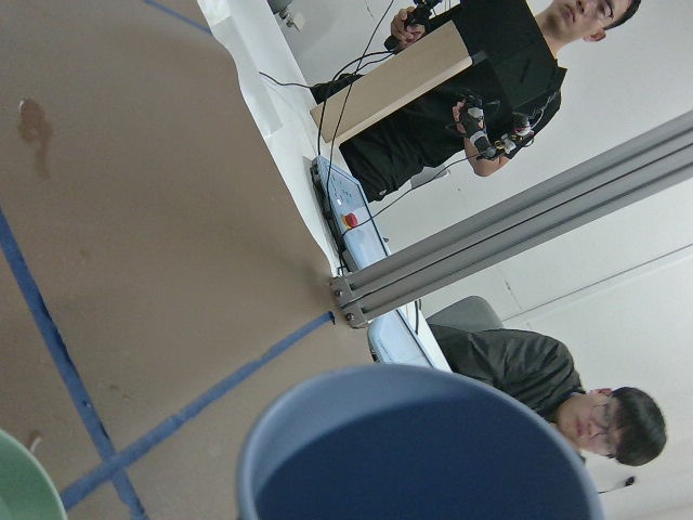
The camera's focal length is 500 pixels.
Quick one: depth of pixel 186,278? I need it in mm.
Approximately 400 millimeters.
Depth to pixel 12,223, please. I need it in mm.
I'd estimate 285 millimeters.
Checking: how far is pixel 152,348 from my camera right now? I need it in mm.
I'd estimate 336 millimeters.
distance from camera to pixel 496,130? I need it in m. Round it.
Roughly 1.30 meters.
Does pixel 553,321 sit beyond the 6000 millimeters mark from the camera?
No.
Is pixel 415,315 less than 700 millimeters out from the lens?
No.
